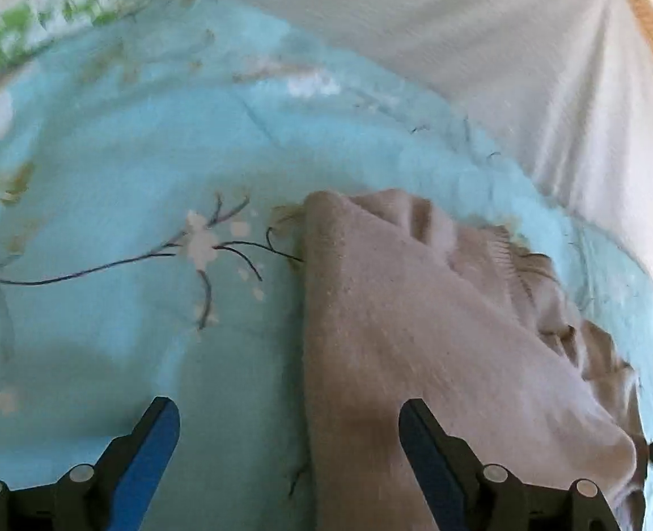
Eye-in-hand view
camera to the turquoise flower-printed bedsheet located at 81,325 distance pls
Measure in metres. 0.114 meters
camera to the beige fuzzy knitted garment located at 438,337 distance pls
Measure in metres. 0.154 meters
From this vantage point, how far off is the white fabric-covered headboard located at 410,30? Measure in metres. 0.307 meters
Which sits further from the lens, pixel 275,269 or pixel 332,359? Pixel 275,269
Is pixel 254,289 nearer than 0.21 meters to the camera or not? (Y/N) Y
distance from camera to pixel 532,272? Measure in metres. 0.283 meters
